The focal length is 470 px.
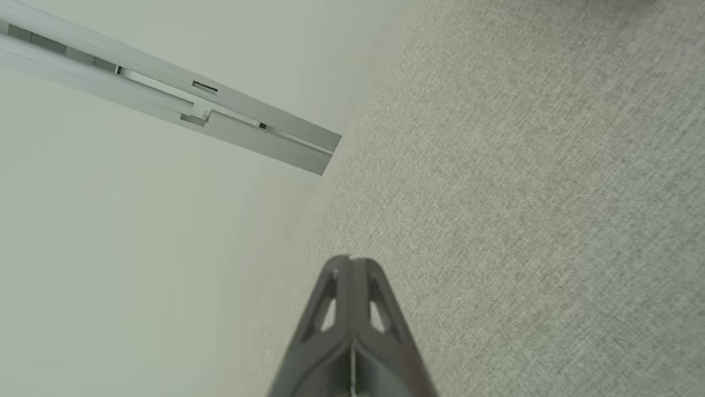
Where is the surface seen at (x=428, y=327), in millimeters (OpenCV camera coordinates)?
(35, 59, 216)

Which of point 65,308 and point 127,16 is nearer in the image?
point 127,16

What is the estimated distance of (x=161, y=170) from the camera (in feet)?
2.081

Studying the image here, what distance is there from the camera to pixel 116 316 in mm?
701

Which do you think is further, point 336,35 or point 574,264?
point 336,35

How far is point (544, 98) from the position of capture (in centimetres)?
20.0

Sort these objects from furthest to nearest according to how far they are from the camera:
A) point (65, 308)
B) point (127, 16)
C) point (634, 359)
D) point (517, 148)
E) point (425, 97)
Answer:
point (65, 308) > point (127, 16) > point (425, 97) > point (517, 148) > point (634, 359)

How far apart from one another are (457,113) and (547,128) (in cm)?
6.6

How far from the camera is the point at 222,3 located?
577 millimetres

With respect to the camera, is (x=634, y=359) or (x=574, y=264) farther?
(x=574, y=264)

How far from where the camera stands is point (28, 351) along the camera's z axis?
2.283 feet

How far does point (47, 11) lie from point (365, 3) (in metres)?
0.377

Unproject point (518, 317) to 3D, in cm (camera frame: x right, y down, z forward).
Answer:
(6.2, 4.4, 17.5)

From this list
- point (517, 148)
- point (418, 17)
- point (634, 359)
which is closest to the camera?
point (634, 359)

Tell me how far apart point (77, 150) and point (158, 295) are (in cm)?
24.3

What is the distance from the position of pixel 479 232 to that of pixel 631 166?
6.6 cm

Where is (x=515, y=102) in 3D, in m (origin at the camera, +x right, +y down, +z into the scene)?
(0.072, -0.042, 0.216)

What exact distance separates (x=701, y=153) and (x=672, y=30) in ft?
0.153

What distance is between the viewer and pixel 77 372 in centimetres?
72.5

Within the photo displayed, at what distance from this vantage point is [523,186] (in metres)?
0.193

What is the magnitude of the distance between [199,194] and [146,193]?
7.0 cm

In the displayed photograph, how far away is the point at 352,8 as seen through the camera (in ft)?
2.025

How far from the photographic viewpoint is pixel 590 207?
164 mm
